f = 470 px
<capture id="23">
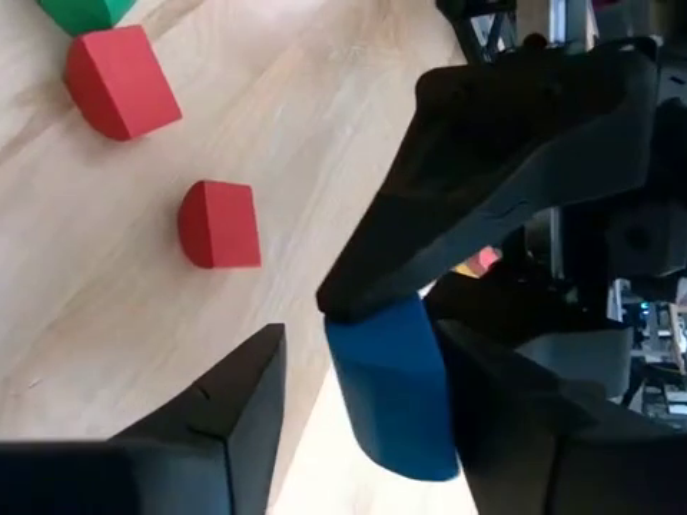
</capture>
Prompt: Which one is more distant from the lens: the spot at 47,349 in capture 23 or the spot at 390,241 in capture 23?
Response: The spot at 47,349 in capture 23.

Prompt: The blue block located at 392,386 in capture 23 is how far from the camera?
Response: 8.7 cm.

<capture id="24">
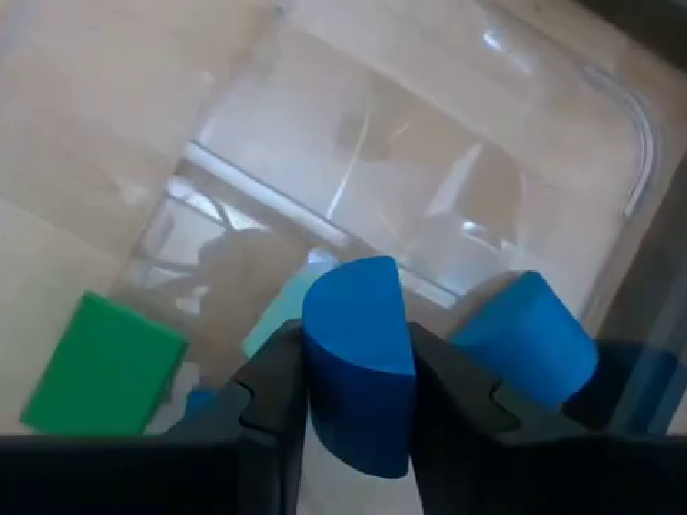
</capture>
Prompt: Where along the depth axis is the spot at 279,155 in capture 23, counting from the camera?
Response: 26.3 cm.

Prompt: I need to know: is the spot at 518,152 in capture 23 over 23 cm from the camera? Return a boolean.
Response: False

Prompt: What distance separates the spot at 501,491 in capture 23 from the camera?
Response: 7.2 cm.

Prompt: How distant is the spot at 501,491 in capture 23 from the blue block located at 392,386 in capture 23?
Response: 2.4 cm.

